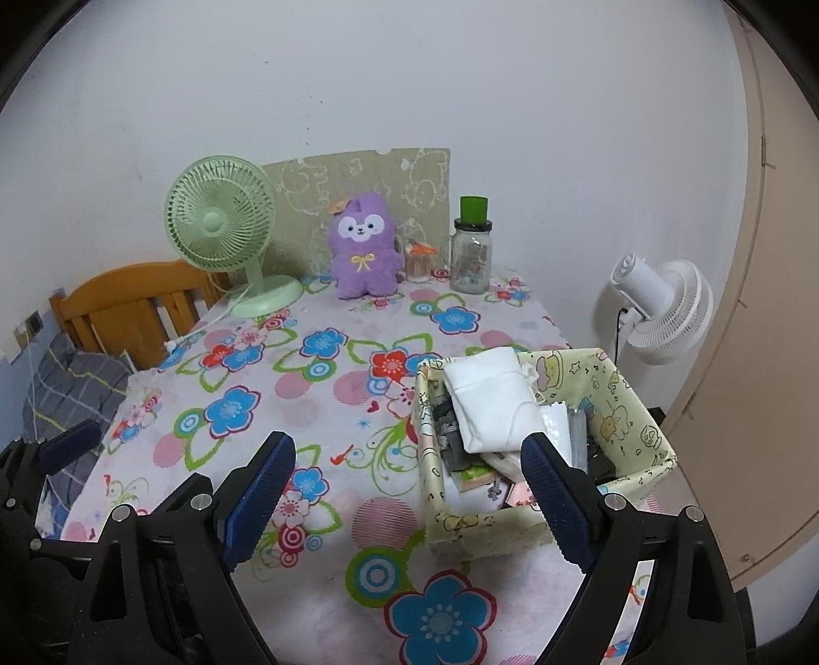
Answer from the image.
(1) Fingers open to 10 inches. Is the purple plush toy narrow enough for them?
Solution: Yes
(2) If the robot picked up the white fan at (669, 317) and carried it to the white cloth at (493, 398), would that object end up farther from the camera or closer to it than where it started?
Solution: Closer
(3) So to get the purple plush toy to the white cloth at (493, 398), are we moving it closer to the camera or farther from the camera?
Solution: Closer
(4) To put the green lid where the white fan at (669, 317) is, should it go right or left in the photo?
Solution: Right
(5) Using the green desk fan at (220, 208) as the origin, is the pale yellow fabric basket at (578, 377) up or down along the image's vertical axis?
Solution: Down
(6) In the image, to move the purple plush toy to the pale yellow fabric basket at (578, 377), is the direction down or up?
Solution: Down
